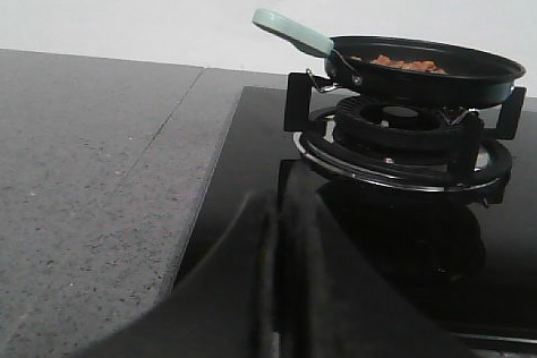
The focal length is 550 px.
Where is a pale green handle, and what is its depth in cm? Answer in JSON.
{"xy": [290, 31], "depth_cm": 36.1}
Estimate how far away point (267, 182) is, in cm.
40.1
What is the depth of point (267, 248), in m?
0.099
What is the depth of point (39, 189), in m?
0.364
